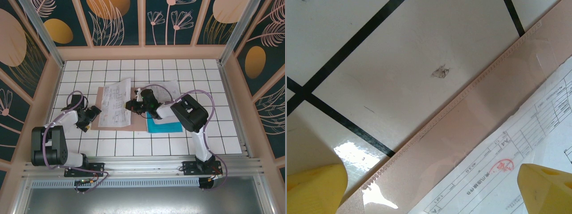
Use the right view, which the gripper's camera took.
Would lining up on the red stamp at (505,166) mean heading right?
yes
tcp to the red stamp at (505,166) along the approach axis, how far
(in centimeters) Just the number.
3.4
